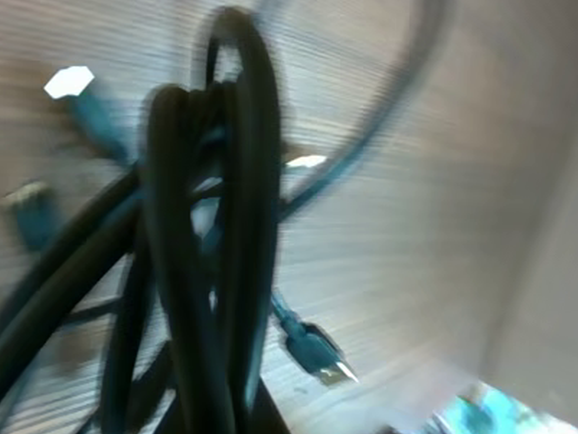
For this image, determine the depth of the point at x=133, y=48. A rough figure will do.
approximately 0.18 metres

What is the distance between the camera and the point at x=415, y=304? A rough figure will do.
approximately 0.51 metres

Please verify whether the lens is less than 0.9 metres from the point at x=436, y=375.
yes

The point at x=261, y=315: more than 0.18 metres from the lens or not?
no

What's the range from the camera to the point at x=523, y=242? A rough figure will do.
approximately 0.77 metres

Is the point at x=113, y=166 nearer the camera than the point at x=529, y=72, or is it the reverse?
the point at x=113, y=166

